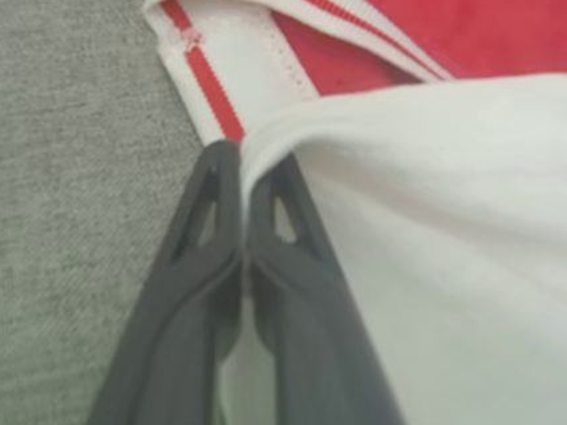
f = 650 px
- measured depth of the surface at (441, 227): 114 millimeters.
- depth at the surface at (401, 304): 109 millimeters.
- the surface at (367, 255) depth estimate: 111 millimeters.
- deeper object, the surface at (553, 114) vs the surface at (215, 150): The surface at (553, 114).
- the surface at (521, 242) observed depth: 114 millimeters.
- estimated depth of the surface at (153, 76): 131 millimeters.
